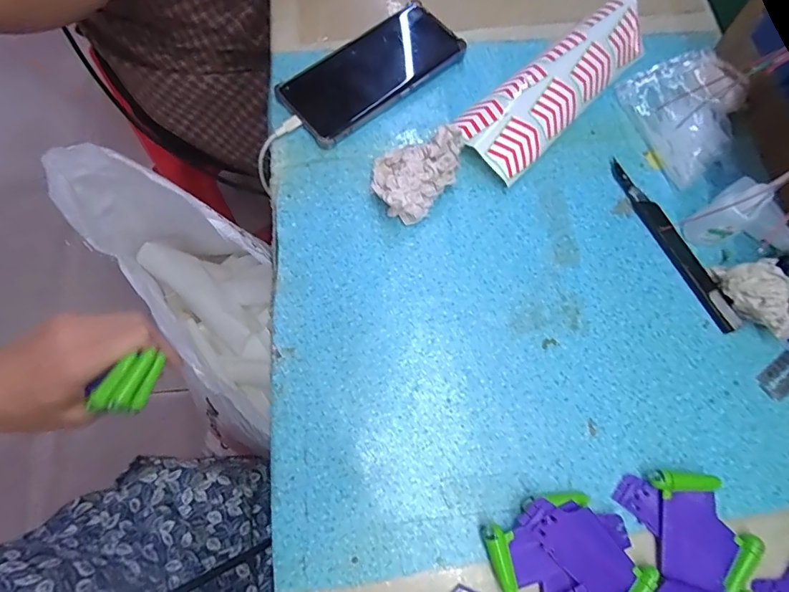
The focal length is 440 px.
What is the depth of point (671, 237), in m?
0.353
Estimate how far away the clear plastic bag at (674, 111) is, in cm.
38.8
